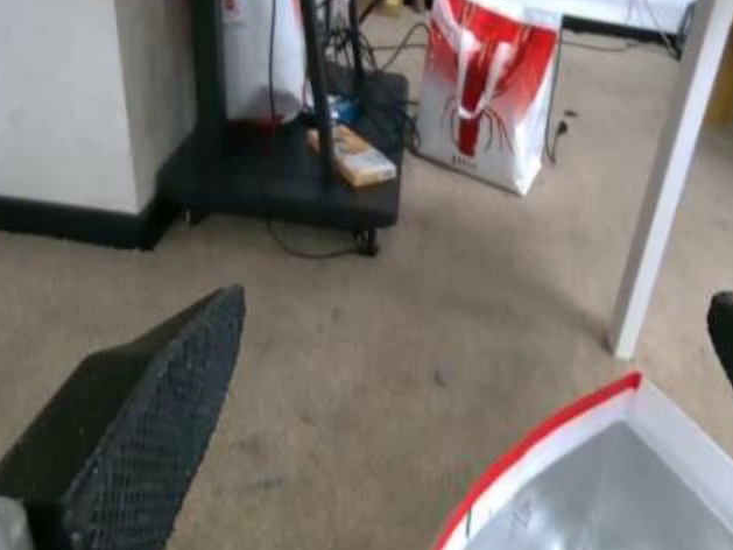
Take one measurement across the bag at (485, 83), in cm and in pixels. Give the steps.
Actual span: about 28.9 cm
Edges: (424, 73), (552, 94)
Span in the image = sqrt((552 - 424)^2 + (94 - 73)^2) = 130 px
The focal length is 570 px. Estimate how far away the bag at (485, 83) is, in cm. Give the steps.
Distance = focal length * actual span / span in the image = 570 * 28.9 / 130 = 126.7 cm
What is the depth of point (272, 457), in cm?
67.1
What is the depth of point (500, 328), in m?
0.924
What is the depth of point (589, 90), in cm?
203.3
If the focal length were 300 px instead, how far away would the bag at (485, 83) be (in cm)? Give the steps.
Distance = focal length * actual span / span in the image = 300 * 28.9 / 130 = 66.7 cm
